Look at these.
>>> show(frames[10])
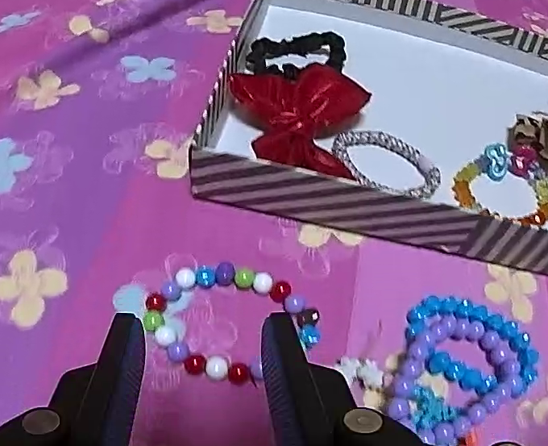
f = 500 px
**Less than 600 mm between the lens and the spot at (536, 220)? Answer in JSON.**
{"estimate": true}

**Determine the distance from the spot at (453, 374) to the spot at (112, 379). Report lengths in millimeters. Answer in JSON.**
{"estimate_mm": 171}

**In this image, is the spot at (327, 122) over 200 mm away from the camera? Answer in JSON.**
{"estimate": true}

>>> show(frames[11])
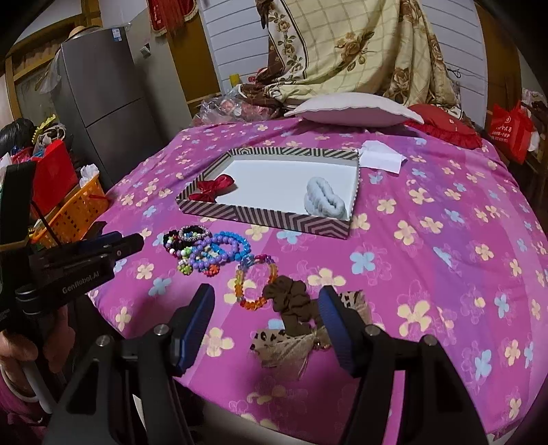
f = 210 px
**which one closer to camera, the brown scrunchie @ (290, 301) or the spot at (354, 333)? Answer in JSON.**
{"estimate": "spot at (354, 333)"}

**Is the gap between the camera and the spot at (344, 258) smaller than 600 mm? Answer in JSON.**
{"estimate": true}

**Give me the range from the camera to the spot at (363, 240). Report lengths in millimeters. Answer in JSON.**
{"estimate_mm": 278}

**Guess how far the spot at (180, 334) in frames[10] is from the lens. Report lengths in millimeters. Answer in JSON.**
{"estimate_mm": 215}

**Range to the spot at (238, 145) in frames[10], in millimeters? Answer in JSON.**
{"estimate_mm": 287}

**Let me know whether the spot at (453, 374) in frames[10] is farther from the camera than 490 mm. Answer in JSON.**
{"estimate": false}

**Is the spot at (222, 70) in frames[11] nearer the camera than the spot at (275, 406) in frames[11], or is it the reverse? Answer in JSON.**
{"estimate": "spot at (275, 406) in frames[11]"}

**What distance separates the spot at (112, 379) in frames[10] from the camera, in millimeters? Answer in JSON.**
{"estimate_mm": 88}

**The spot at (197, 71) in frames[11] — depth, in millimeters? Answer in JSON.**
{"estimate_mm": 1108}

